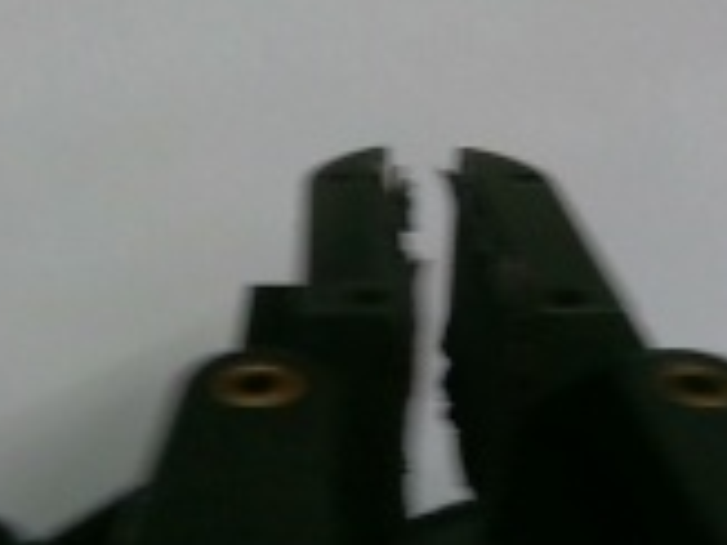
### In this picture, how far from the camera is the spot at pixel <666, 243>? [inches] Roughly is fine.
Approximately 8 in

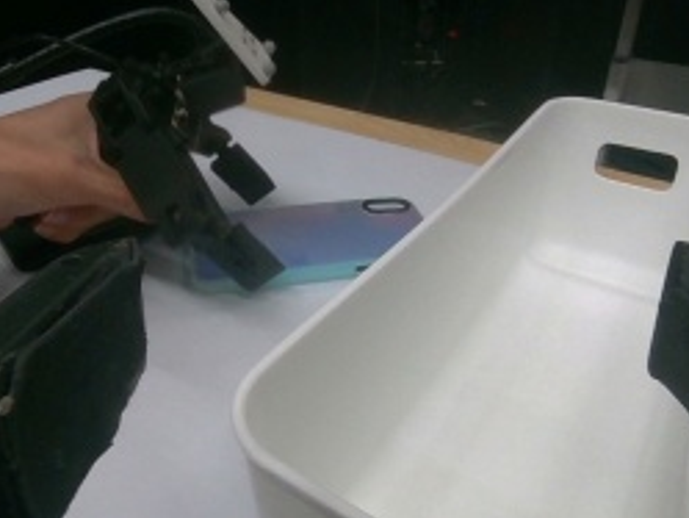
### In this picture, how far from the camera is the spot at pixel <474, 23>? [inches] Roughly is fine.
Approximately 82 in

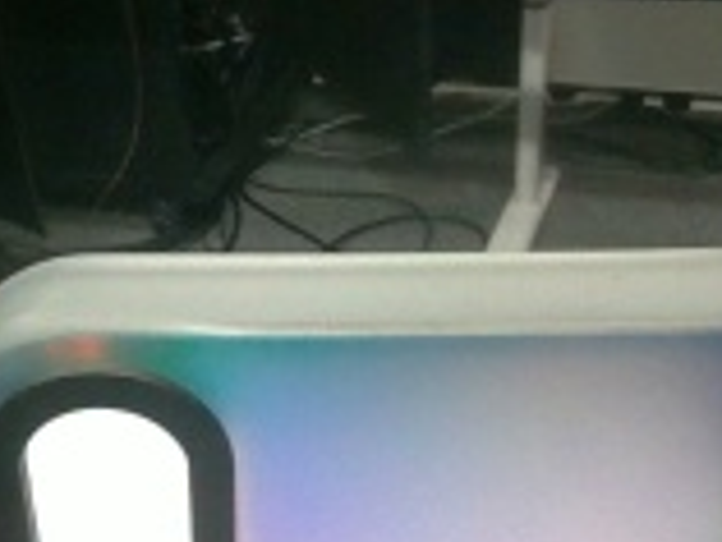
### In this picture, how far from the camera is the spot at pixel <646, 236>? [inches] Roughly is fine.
Approximately 70 in

